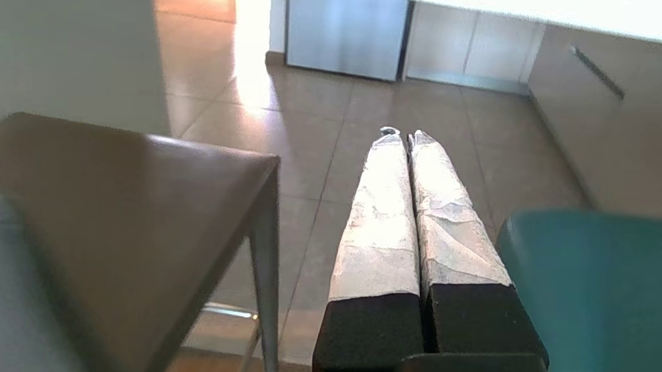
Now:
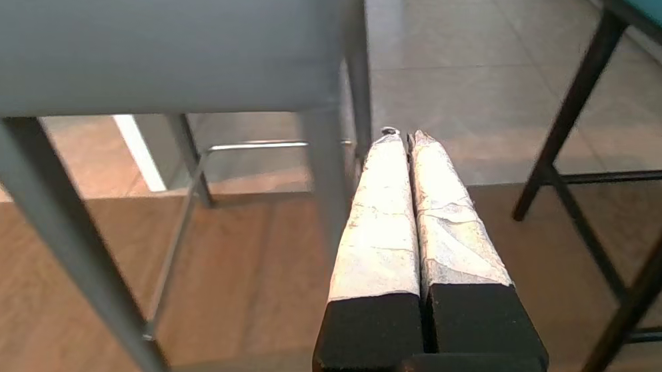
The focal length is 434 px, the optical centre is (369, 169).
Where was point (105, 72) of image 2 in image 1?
out of view
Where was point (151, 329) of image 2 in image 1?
out of view
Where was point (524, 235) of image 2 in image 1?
out of view
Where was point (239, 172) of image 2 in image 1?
hidden
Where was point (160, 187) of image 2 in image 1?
hidden
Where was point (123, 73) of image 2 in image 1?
out of view
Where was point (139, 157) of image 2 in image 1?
hidden
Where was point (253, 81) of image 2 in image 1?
out of view
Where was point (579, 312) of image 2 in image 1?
out of view
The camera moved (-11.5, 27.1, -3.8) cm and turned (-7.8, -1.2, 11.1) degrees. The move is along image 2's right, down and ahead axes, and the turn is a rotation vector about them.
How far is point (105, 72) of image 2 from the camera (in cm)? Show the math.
In image 1: out of view, so can't triangulate
Depth ≈ 36.5 cm
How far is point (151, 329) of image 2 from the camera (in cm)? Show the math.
In image 1: out of view, so can't triangulate
Depth ≈ 68.6 cm
